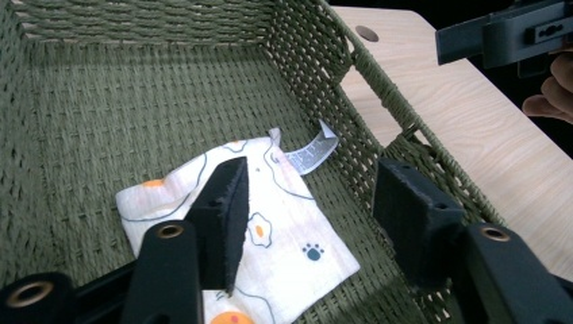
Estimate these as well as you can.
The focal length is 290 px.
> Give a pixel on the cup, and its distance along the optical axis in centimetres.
I can't spot any cup.
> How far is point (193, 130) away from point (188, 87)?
5.9 cm
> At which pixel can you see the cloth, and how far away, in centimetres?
(284, 203), 25.9 cm
